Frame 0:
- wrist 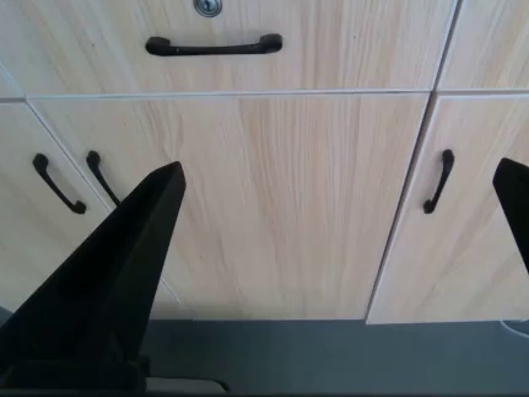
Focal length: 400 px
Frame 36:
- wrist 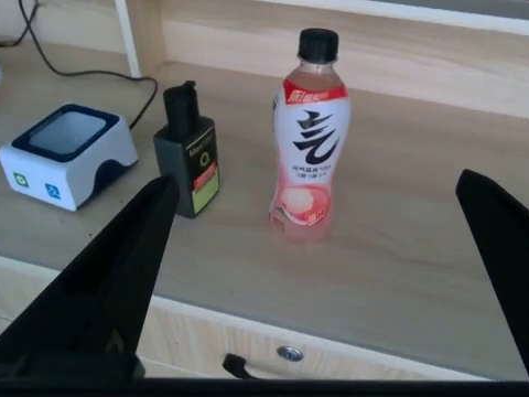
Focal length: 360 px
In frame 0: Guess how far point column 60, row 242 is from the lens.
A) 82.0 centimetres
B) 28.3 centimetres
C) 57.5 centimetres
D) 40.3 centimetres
A
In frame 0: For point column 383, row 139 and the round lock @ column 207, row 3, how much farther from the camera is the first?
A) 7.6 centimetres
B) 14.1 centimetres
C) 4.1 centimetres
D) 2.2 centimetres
B
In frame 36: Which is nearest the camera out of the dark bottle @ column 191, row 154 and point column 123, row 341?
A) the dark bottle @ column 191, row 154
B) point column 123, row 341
B
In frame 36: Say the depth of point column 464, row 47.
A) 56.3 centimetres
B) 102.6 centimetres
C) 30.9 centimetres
A
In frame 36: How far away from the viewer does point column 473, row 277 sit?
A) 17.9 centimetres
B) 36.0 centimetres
B
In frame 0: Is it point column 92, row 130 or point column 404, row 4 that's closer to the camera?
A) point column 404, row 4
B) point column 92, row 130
A
